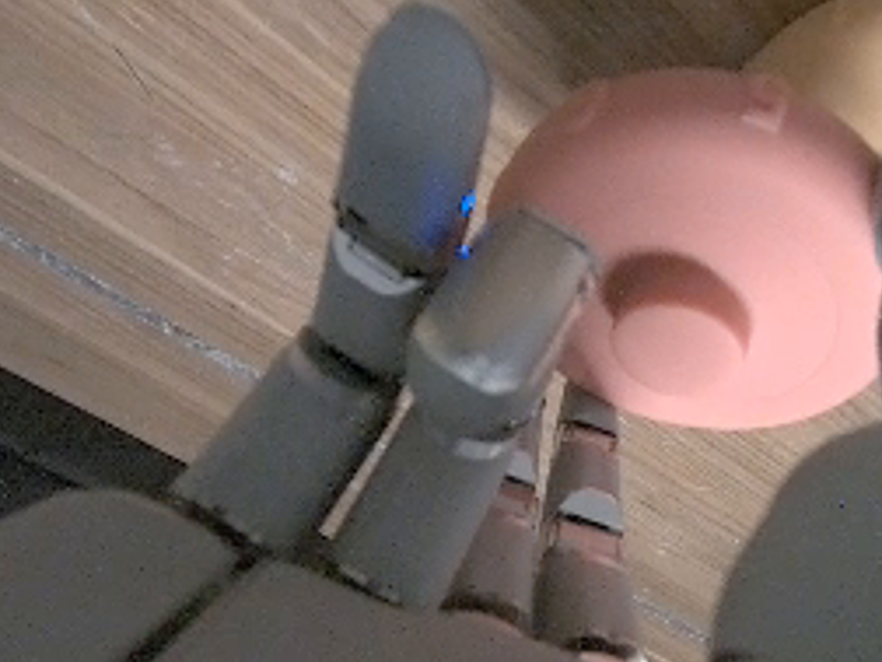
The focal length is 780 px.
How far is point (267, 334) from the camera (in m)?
0.408
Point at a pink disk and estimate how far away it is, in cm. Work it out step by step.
Position in the image: (701, 288)
Edges: (686, 71), (686, 425)
Size in pixels = 425 - 71 = 354 px
Real size: about 5.8 cm
Distance = focal length * real size / size in pixels = 780 * 5.8 / 354 = 12.8 cm
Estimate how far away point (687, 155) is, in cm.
12.1
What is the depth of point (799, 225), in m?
0.122
